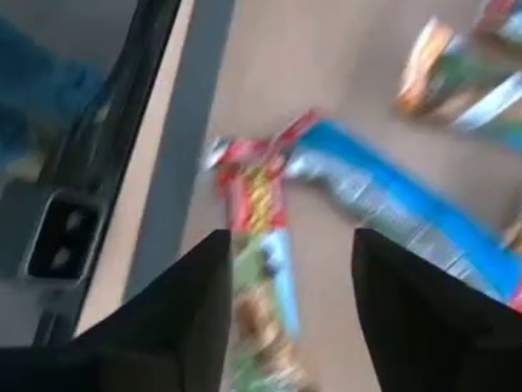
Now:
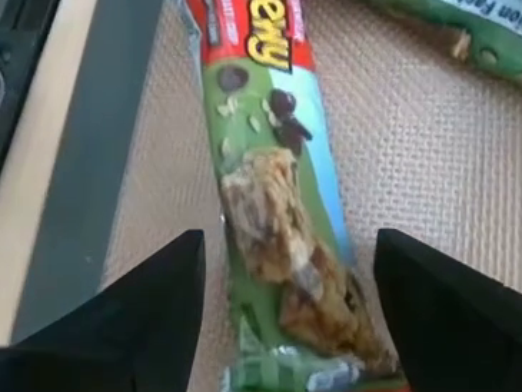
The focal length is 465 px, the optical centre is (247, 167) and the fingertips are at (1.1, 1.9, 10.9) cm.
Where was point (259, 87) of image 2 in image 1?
[255, 246]
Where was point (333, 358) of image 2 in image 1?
[282, 383]
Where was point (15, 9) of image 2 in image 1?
[105, 156]
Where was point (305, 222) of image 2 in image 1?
[275, 318]
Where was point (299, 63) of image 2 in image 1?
[277, 225]
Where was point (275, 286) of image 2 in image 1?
[257, 353]
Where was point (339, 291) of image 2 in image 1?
[289, 352]
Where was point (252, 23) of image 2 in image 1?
[252, 208]
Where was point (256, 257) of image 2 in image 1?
[249, 339]
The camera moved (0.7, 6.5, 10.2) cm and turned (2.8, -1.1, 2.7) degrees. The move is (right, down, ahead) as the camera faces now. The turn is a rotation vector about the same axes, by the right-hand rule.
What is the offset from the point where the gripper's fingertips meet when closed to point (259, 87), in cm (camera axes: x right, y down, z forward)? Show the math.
In image 1: (255, 246)
Lens distortion: small
Corrected for the turn = (255, 246) rotated by (-2.8, 1.1, -2.7) degrees = (268, 269)
Parallax in y = 269 - 87 = 182 px
Pixels from centre = 269 - 167 = 102 px
Depth = (focal length · move down - pixels from centre · move ahead) / parallax = (465 · 6.5 - 102 · 10.2) / 182 = (3022.5 - 1040.4) / 182 = 1982.1 / 182 = 10.9 cm
Right of the camera = (x - centre x) · depth / focal length = (259 - 247) · 10.9 / 465 = 0.3 cm
Down from the camera = (y - centre y) · depth / focal length = (87 - 167) · 10.9 / 465 = -1.9 cm
From the fingertips = (right, down, depth) - fingertips = (0.3, -1.9, 10.9) - (1.1, 1.9, 10.9) = (-0.8, -3.8, 0.0) cm
Between the fingers? no
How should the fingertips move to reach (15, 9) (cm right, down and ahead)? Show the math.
In image 1: (105, 156)
Lens distortion: small
Corrected for the turn = (105, 156) rotated by (-2.8, 1.1, -2.7) degrees = (115, 185)
Parallax in y = 185 - 9 = 176 px
Pixels from centre = 185 - 167 = 18 px
Depth = (focal length · move down - pixels from centre · move ahead) / parallax = (465 · 6.5 - 18 · 10.2) / 176 = (3022.5 - 183.6) / 176 = 2838.9 / 176 = 16.1 cm
Right of the camera = (x - centre x) · depth / focal length = (15 - 247) · 16.1 / 465 = -8.0 cm
Down from the camera = (y - centre y) · depth / focal length = (9 - 167) · 16.1 / 465 = -5.5 cm
From the fingertips = (right, down, depth) - fingertips = (-8.0, -5.5, 16.1) - (1.1, 1.9, 10.9) = (-9.1, -7.4, 5.2) cm
Between the fingers? no
